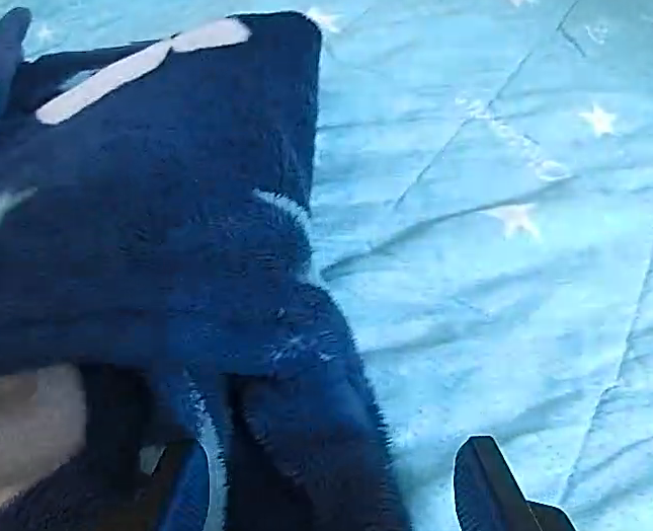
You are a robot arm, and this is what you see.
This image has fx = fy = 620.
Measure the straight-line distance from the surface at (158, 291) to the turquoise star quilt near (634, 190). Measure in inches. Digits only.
7.1
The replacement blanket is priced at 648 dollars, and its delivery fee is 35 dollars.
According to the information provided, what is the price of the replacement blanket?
648 dollars
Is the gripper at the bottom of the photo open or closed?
The gripper is open, as its two fingers are apart.
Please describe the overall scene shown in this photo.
A dark blue, fuzzy fabric item with pale markings lies on a light turquoise quilted cover decorated with white stars. Two dark gripper fingers are visible at the bottom edge, and a blurry, skin-toned area appears at the lower left.
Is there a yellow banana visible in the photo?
No, there is no yellow banana visible in the photo.
